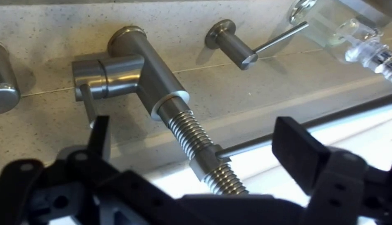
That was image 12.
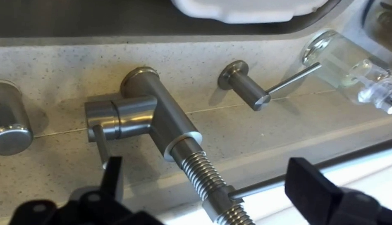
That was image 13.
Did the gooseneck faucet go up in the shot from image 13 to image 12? yes
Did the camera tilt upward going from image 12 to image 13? yes
